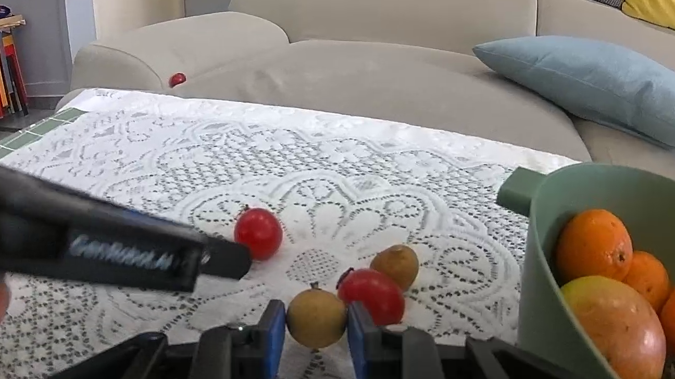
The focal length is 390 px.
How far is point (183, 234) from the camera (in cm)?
11.8
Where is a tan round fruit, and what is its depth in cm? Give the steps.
Pixel: (315, 312)
Edges: (302, 344), (330, 293)
Size in pixels = sqrt((330 - 302)**2 + (344 - 293)**2) = 58 px
True size ~ 2.1 cm
Depth = focal length * true size / size in pixels = 390 * 2.1 / 58 = 14.1 cm
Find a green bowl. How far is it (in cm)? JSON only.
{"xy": [558, 338], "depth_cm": 9.3}
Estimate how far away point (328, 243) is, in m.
0.250
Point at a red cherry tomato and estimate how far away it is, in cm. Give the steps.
Pixel: (367, 286)
Edges: (344, 274), (403, 315)
Size in pixels = sqrt((403 - 344)**2 + (315 - 274)**2) = 72 px
True size ~ 3.5 cm
Depth = focal length * true size / size in pixels = 390 * 3.5 / 72 = 19.0 cm
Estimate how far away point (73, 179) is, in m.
0.328
